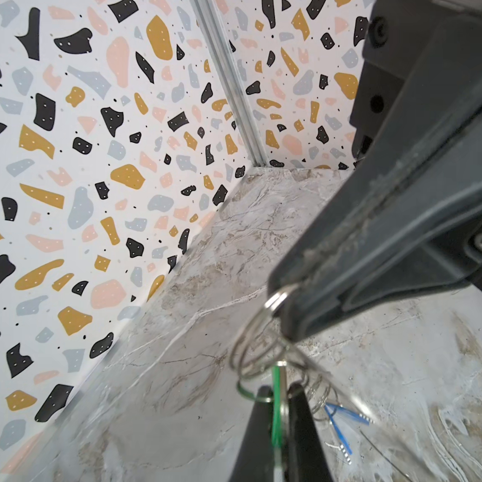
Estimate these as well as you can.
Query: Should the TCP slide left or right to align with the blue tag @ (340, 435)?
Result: Right
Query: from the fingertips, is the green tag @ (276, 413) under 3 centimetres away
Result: Yes
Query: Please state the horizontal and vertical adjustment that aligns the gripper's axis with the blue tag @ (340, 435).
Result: 7.9 centimetres to the right, 24.6 centimetres down
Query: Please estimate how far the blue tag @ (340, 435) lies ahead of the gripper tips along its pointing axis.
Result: Approximately 13.8 centimetres
